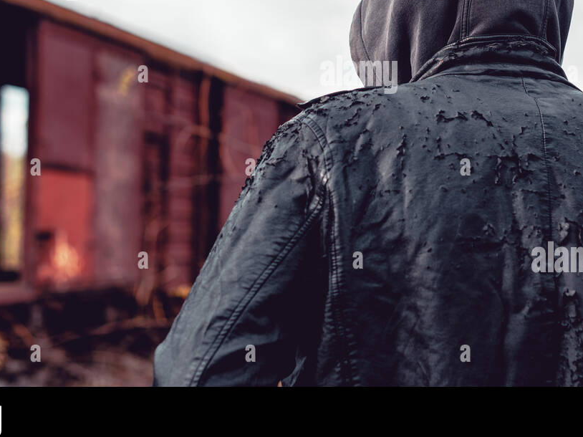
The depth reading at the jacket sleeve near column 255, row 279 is 40.8 in.
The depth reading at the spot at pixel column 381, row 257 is 42.8 in.
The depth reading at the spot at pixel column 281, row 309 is 41.4 in.
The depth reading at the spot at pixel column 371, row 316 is 42.3 in.
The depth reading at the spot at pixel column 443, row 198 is 43.3 in.
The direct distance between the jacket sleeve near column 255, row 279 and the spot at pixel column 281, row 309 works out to 1.7 in.
